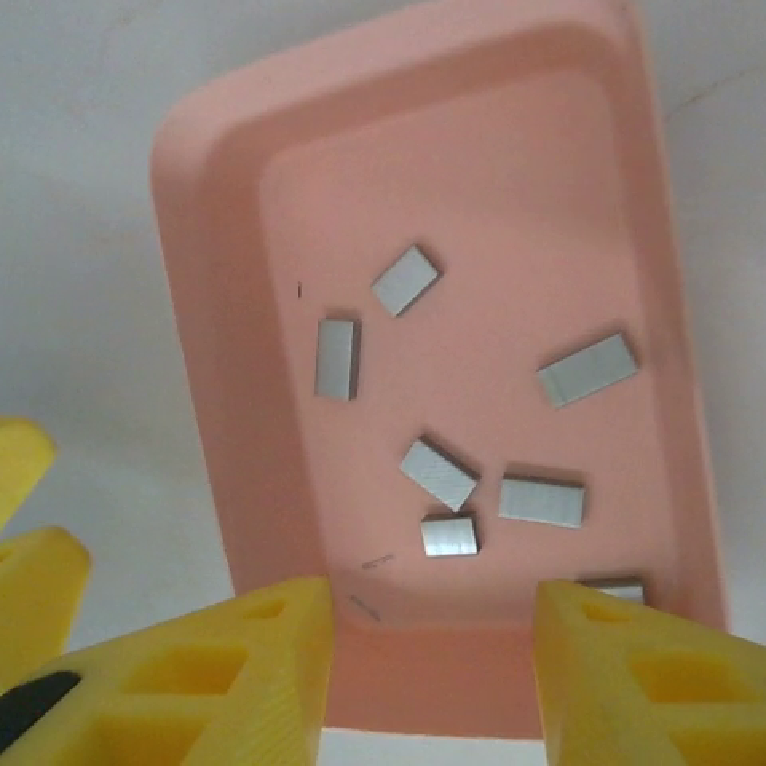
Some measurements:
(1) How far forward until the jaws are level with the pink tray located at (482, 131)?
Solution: 12.8 cm along the approach axis.
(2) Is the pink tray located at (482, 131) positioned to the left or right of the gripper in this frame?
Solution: I'm going with right.
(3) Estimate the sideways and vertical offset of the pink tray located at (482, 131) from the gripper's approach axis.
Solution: Move the gripper 1.4 cm right and 5.6 cm up.
